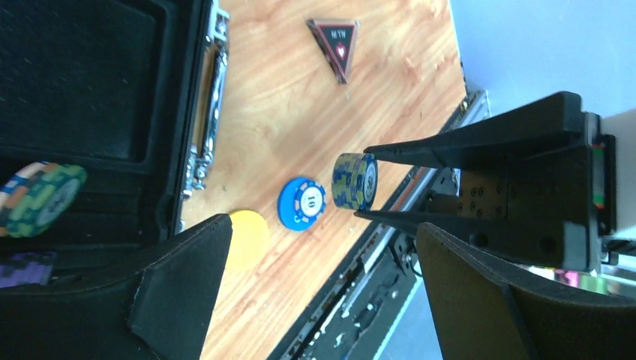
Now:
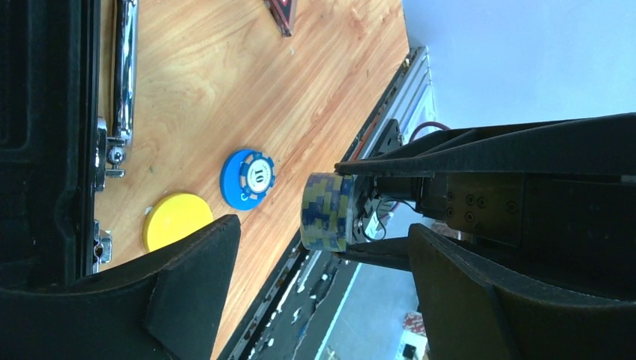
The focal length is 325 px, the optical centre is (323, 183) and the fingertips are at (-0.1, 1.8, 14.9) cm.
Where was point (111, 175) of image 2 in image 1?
[195, 187]
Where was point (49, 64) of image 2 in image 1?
[166, 106]
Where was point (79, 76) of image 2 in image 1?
[183, 114]
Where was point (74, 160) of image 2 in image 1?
[173, 173]
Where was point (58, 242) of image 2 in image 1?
[156, 232]
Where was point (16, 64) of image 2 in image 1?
[147, 106]
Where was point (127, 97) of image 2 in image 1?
[212, 131]
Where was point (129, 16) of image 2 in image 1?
[220, 72]
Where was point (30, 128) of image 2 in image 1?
[149, 149]
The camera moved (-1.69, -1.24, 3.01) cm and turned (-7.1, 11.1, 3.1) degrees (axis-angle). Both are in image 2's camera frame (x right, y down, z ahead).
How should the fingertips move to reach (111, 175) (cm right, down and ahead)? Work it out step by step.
In image 1: (195, 187)
Lens distortion: small
Without the rotation = (195, 187) rotated by (7.1, -11.1, -3.1) degrees = (114, 154)
Parallax in y = 154 - 175 = -21 px
Pixels from centre = 154 - 183 = -29 px
Depth = (focal length × move down - pixels from centre × move ahead) / parallax = (325 × (-1.24) - (-29) × 3.01) / (-21) = (-403 - (-87.29)) / (-21) = -315.71 / (-21) = 15.0 cm
Right of the camera = (x - centre x) × depth / focal length = (111 - 323) × 15.0 / 325 = -9.8 cm
Down from the camera = (y - centre y) × depth / focal length = (175 - 183) × 15.0 / 325 = -0.4 cm
Offset = (right, down, depth) - fingertips = (-9.8, -0.4, 15.0) - (-0.1, 1.8, 14.9) = (-9.7, -2.2, 0.1) cm
Between the fingers? no
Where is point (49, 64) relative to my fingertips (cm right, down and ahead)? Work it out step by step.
In image 1: (166, 106)
Lens distortion: small, but the parallax is too slight for a reliable depth
Estimated depth ≈ 13.2 cm
Right of the camera ≈ -11.3 cm
Down from the camera ≈ -4.9 cm
Offset = (right, down, depth) - fingertips = (-11.3, -4.9, 13.2) - (-0.1, 1.8, 14.9) = (-11.2, -6.7, -1.7) cm
Between the fingers? no
